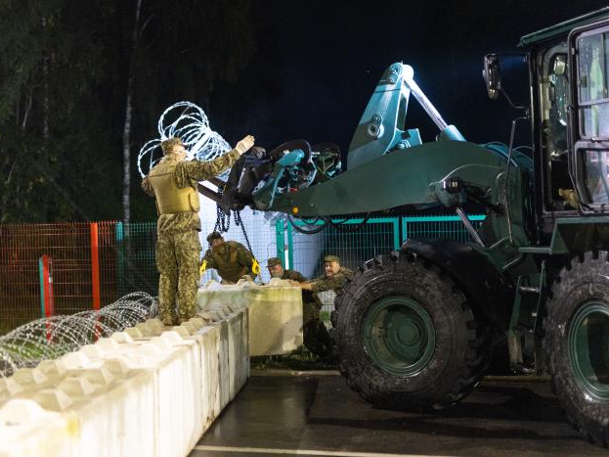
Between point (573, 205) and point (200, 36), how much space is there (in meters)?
22.8

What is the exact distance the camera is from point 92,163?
27.5 meters

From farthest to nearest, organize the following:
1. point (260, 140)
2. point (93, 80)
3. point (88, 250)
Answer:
point (260, 140) > point (93, 80) > point (88, 250)

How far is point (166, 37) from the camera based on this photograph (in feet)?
92.4

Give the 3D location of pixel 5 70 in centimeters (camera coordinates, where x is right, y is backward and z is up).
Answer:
(-802, -2380, 422)

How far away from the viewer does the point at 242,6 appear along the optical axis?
28785mm

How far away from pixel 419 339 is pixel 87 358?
11.1 ft

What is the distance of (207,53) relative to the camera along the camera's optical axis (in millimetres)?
28669

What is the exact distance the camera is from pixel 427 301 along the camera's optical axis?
313 inches

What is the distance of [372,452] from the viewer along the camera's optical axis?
22.2 feet

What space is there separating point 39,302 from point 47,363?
10.4 metres

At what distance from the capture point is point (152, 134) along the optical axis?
2917cm

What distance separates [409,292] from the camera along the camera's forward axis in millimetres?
8092

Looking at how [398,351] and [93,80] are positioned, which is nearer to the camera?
[398,351]

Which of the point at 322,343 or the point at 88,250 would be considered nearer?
the point at 322,343

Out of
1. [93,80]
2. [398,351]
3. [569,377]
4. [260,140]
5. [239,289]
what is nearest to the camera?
[569,377]

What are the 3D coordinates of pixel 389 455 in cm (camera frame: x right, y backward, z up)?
(64, -668, -170)

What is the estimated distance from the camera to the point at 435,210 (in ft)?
53.2

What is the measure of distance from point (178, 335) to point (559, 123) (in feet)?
11.9

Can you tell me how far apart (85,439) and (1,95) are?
20152 millimetres

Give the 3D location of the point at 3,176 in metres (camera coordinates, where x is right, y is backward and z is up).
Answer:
(-8.43, -24.84, 1.45)

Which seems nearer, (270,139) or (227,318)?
(227,318)

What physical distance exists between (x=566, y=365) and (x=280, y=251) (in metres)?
8.98
